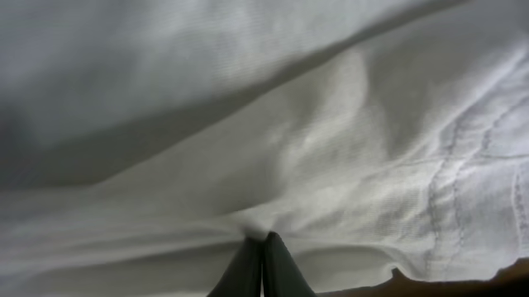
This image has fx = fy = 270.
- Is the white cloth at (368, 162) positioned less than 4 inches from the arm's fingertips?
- yes
